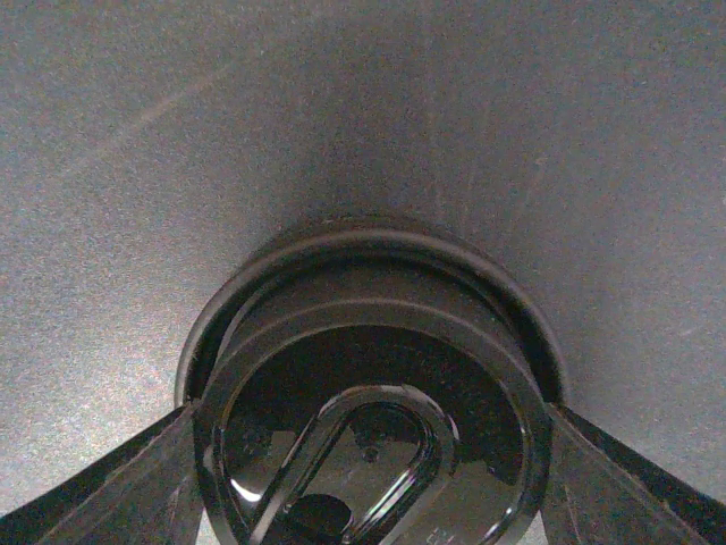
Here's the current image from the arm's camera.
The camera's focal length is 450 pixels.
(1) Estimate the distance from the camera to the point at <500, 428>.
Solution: Roughly 82 mm
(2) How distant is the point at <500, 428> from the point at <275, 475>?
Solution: Roughly 44 mm
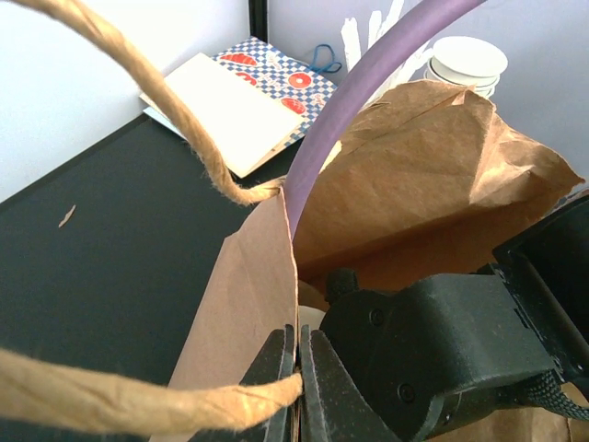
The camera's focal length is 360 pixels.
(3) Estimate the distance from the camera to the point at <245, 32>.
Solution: Roughly 801 mm
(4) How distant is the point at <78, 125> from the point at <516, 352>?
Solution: Roughly 669 mm
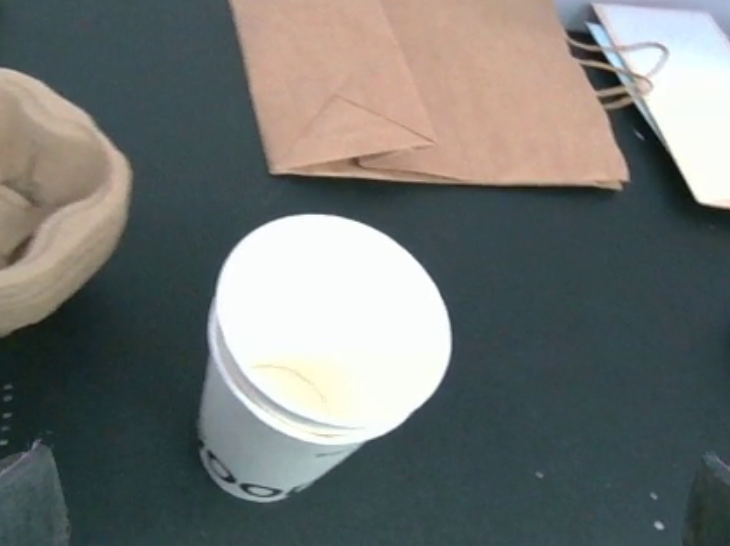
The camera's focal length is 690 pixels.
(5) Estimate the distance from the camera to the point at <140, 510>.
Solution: Roughly 309 mm
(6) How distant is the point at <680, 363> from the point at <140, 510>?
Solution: Roughly 372 mm
